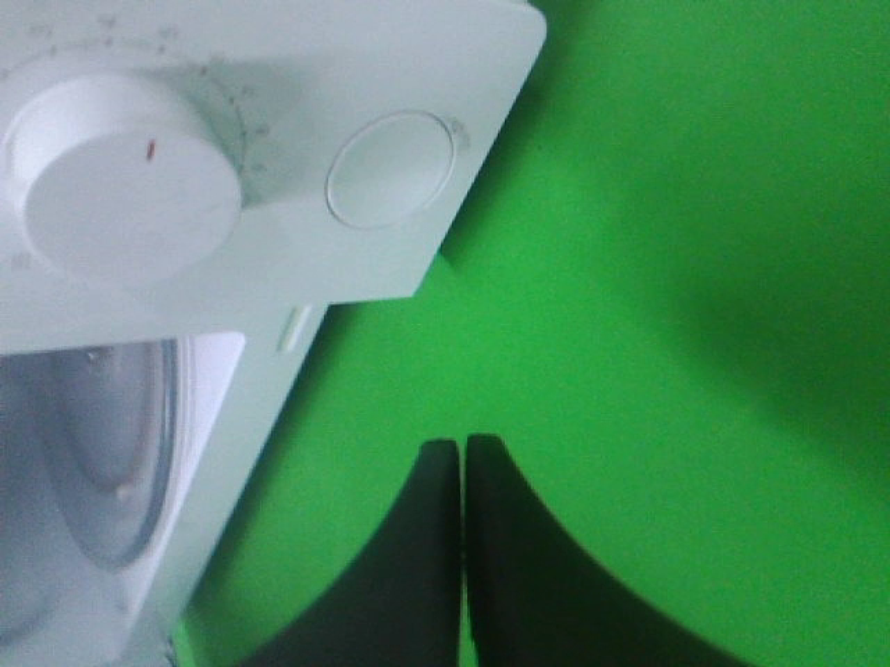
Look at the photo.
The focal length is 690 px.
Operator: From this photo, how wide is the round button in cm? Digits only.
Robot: 3.3
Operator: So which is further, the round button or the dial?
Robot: round button
